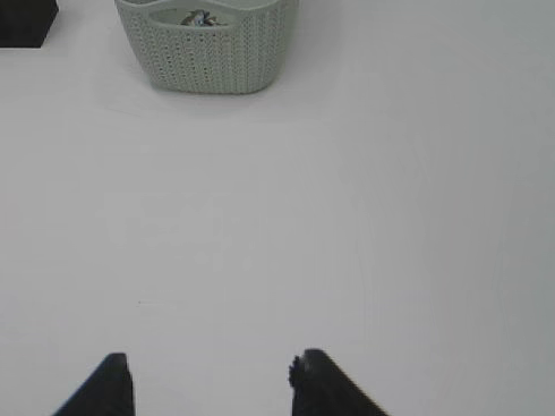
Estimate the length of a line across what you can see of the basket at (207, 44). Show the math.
True size: about 13.4 cm
Opposite edges: (131, 47), (287, 47)
Size in the image = 287 - 131 = 156 px
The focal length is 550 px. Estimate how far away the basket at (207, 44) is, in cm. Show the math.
Distance from the camera = focal length * true size / size in the image = 550 * 13.4 / 156 = 47.2 cm
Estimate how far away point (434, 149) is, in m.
0.45
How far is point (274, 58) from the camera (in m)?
0.48
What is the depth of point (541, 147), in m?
0.44
